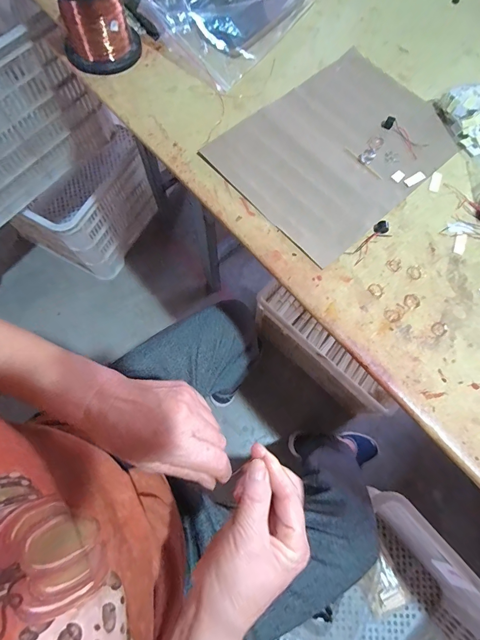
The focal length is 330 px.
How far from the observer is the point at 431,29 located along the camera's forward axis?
48.8cm

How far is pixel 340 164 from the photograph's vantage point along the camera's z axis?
1.313 feet

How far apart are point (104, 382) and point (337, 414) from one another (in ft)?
2.655

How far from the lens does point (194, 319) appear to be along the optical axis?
57.0cm

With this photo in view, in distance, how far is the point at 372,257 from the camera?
366 mm

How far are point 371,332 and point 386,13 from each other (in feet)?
1.671

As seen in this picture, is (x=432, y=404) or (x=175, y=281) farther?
(x=175, y=281)

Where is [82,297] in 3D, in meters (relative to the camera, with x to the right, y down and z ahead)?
(-0.541, -0.078, 1.147)

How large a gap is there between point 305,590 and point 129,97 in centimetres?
70.3

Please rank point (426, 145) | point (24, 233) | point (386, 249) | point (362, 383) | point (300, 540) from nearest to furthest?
point (300, 540)
point (386, 249)
point (426, 145)
point (362, 383)
point (24, 233)

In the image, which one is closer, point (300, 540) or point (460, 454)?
point (300, 540)

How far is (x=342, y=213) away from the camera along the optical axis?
379mm

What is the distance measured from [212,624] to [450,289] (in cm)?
36.7

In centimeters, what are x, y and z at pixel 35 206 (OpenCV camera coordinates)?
(-72.3, -40.3, 118.2)

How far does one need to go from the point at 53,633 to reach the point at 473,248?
0.492 metres

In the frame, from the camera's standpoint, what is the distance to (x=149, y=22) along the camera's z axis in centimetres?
45.3

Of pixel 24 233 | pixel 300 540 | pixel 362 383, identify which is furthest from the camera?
pixel 24 233

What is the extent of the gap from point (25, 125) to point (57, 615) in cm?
85.7

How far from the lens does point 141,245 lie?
1.217 m

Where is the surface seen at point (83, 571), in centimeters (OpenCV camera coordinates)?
(-11.4, 18.2, 24.2)

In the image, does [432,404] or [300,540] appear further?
[432,404]

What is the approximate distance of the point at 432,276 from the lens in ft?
1.183

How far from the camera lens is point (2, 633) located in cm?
18.6
